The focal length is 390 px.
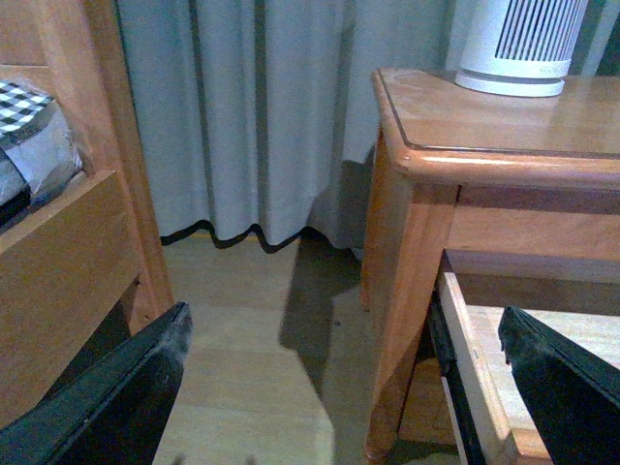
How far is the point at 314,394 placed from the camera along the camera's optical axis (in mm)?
661

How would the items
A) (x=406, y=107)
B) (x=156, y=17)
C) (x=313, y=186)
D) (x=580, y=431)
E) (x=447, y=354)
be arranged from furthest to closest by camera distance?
(x=313, y=186), (x=156, y=17), (x=406, y=107), (x=447, y=354), (x=580, y=431)

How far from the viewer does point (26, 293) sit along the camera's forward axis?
1.091 feet

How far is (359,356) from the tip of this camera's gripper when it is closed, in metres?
0.68

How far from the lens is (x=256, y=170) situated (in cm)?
94.3

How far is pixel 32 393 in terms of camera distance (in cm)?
34.2

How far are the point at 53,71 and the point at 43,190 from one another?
0.455ft

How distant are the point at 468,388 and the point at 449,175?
14.7 centimetres

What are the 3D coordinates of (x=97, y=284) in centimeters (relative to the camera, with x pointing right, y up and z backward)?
(-24.3, -5.3, -44.0)

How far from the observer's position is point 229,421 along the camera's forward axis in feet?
2.01

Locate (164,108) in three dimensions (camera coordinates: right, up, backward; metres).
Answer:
(-0.310, 0.275, -0.821)

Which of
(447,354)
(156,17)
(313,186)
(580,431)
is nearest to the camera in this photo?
(580,431)

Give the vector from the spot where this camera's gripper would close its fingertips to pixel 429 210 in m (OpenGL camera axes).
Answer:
(0.087, 0.043, -0.206)

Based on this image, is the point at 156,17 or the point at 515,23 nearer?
the point at 515,23

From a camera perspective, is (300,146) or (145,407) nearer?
(145,407)

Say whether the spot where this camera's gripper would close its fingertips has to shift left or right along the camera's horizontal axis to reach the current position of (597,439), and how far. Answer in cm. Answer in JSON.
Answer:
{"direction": "right", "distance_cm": 4.6}

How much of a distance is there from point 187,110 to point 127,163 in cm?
44.0

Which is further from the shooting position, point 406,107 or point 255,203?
point 255,203

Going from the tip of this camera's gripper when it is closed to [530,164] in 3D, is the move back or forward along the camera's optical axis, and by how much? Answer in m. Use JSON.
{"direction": "forward", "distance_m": 0.168}

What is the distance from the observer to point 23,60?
411 millimetres

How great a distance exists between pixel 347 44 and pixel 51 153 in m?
0.58

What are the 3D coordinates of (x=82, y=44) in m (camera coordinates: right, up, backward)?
(-0.235, 0.201, -0.396)

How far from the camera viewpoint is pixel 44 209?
1.219ft

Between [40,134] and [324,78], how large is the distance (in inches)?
22.69

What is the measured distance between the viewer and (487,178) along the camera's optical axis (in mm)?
271

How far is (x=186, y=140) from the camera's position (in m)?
0.91

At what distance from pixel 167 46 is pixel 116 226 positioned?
0.47m
